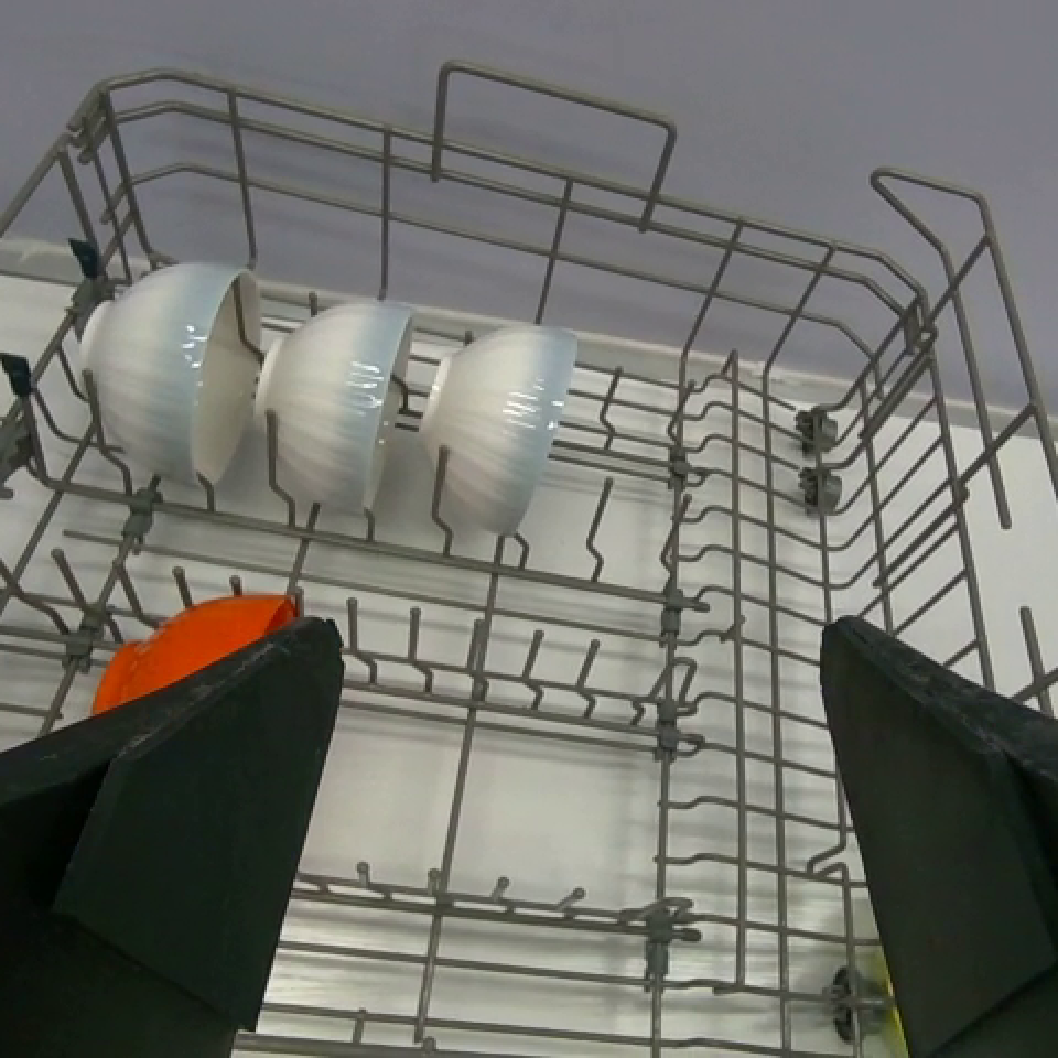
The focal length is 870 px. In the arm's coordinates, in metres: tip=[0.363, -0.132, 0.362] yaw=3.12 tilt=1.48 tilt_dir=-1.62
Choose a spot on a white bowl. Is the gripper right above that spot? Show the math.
White bowl: pixel (331, 395)
Spot straight below the gripper: (436, 936)
Offset right in the picture: about -0.082 m
Offset up in the picture: about 0.220 m
Picture right, in the arm's axes = (cos(yaw), sin(yaw)) = (cos(3.12), sin(3.12)) = (-1.000, 0.022)
Picture up, in the arm's axes = (-sin(yaw), cos(yaw)) = (-0.022, -1.000)
Move = offset right * picture right + offset up * picture up = -0.082 * (-1.000, 0.022) + 0.220 * (-0.022, -1.000) = (0.077, -0.222) m
Target = tip + move = (0.363, -0.132) + (0.077, -0.222) = (0.440, -0.354) m
Distance to move = sqrt(0.077^2 + (-0.222)^2) = 0.235 m
Lined up (within 0.02 m)? 0.235 >= 0.02, so no
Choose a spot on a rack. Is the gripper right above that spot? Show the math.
Rack: pixel (620, 649)
Spot straight below the gripper: (436, 936)
Offset right in the picture: about 0.092 m
Offset up in the picture: about 0.160 m
Picture right, in the arm's axes = (cos(yaw), sin(yaw)) = (cos(3.12), sin(3.12)) = (-1.000, 0.022)
Picture up, in the arm's axes = (-sin(yaw), cos(yaw)) = (-0.022, -1.000)
Move = offset right * picture right + offset up * picture up = 0.092 * (-1.000, 0.022) + 0.160 * (-0.022, -1.000) = (-0.096, -0.158) m
Target = tip + move = (0.363, -0.132) + (-0.096, -0.158) = (0.267, -0.290) m
Distance to move = sqrt((-0.096)^2 + (-0.158)^2) = 0.185 m
Lined up (within 0.02 m)? 0.185 >= 0.02, so no
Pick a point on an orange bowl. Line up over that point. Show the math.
Orange bowl: pixel (208, 629)
Spot straight below the gripper: (436, 936)
Offset right in the picture: about -0.106 m
Offset up in the picture: about 0.089 m
Picture right, in the arm's axes = (cos(yaw), sin(yaw)) = (cos(3.12), sin(3.12)) = (-1.000, 0.022)
Picture up, in the arm's axes = (-sin(yaw), cos(yaw)) = (-0.022, -1.000)
Move = offset right * picture right + offset up * picture up = -0.106 * (-1.000, 0.022) + 0.089 * (-0.022, -1.000) = (0.104, -0.091) m
Target = tip + move = (0.363, -0.132) + (0.104, -0.091) = (0.467, -0.223) m
Distance to move = sqrt(0.104^2 + (-0.091)^2) = 0.138 m
Lined up already (within 0.02 m)? 0.138 >= 0.02, so no
